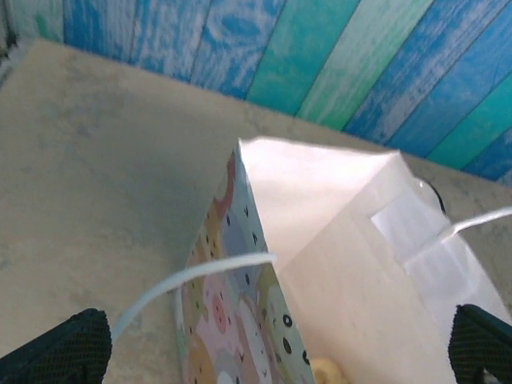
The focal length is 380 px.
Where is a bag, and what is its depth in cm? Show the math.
Location: (367, 284)
Edge pixels: (189, 283), (491, 283)
Size in the image = 491 - 189 = 302 px
True size ~ 21.6 cm
Distance = focal length * true size / size in the image = 380 * 21.6 / 302 = 27.2 cm
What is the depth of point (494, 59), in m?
0.588
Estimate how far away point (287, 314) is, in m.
0.159
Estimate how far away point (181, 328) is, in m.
0.351
